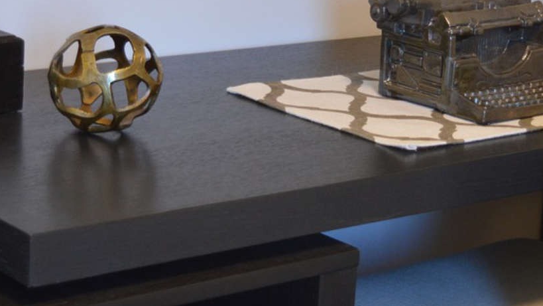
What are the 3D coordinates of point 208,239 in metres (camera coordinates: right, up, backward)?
(-0.06, -0.08, -1.19)

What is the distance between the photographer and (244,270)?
1.24m

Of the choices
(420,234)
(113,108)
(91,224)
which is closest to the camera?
(91,224)

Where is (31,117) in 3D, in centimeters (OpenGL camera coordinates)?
(-27, 4, -148)

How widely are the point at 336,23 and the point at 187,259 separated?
85 cm

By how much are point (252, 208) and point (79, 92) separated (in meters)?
0.37

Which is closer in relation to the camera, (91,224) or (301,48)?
(91,224)

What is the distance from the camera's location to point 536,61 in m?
1.62

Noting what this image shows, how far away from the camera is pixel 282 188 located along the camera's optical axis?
4.08 ft

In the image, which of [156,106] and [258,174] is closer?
[258,174]

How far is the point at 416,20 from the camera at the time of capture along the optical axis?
5.19 ft

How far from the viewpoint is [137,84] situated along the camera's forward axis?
1.44m

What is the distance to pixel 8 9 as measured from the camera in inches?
65.5

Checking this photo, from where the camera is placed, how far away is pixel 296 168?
51.9 inches

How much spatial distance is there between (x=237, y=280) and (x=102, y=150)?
0.75ft

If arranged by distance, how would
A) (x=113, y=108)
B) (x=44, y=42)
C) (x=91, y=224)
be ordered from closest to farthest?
1. (x=91, y=224)
2. (x=113, y=108)
3. (x=44, y=42)

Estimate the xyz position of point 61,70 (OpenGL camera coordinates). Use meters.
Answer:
(-0.22, 0.09, -1.39)

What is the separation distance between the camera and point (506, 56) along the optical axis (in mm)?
1605

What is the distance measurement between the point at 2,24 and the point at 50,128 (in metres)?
0.29

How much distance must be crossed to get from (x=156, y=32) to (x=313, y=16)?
0.94ft

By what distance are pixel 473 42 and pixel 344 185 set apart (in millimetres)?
371

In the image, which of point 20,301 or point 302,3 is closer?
point 20,301

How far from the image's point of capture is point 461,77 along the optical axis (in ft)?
5.09
